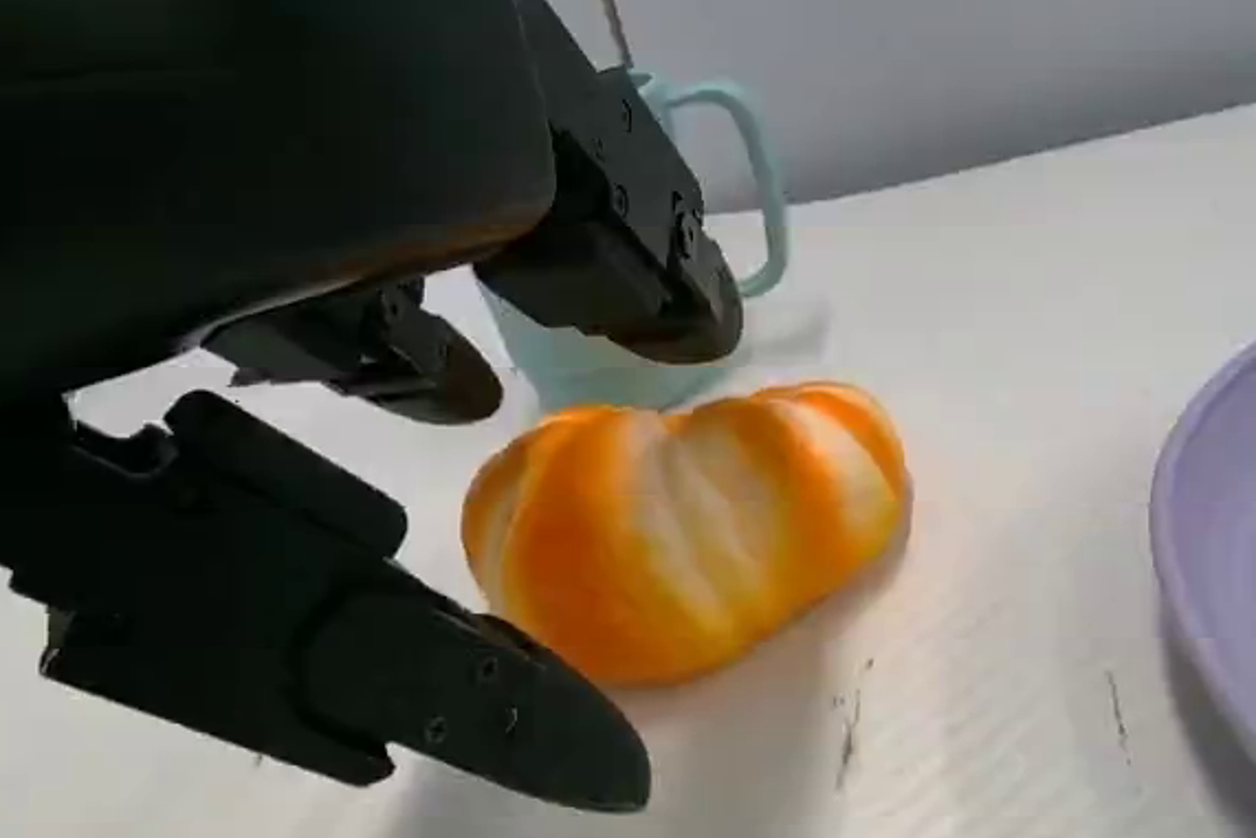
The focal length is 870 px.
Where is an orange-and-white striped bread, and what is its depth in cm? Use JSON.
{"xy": [687, 522], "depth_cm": 17.6}
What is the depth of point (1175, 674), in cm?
15.1
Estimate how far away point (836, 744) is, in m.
0.16
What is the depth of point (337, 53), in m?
0.07
